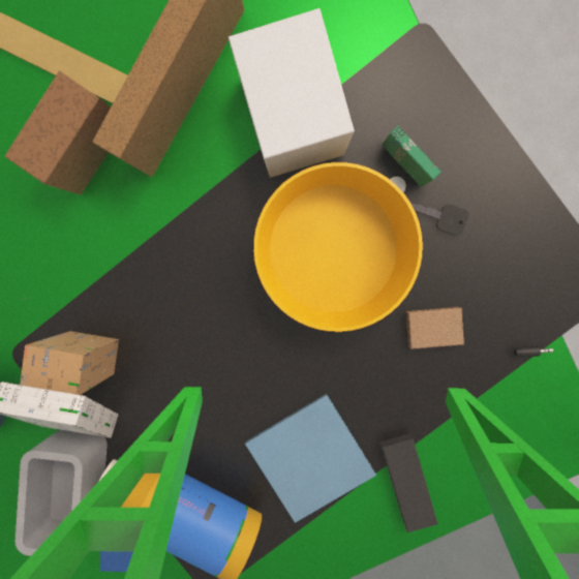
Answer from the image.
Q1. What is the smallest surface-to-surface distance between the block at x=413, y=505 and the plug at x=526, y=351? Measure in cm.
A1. 13

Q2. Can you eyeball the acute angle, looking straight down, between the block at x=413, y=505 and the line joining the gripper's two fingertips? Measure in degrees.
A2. 73

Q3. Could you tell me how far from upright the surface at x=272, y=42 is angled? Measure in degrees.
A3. 90

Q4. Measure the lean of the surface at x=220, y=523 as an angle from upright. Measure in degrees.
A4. 44

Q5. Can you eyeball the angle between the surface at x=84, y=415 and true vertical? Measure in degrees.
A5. 0

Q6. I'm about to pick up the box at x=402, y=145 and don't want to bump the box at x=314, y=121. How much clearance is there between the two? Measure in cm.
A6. 4

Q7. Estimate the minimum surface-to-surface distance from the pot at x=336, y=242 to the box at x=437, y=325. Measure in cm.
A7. 3

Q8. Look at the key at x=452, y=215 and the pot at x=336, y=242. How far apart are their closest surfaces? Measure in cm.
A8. 2

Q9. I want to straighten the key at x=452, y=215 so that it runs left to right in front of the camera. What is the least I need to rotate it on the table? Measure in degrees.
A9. 20

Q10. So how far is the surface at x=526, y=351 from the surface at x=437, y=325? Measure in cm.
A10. 9

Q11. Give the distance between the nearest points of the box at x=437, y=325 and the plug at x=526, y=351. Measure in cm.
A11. 5

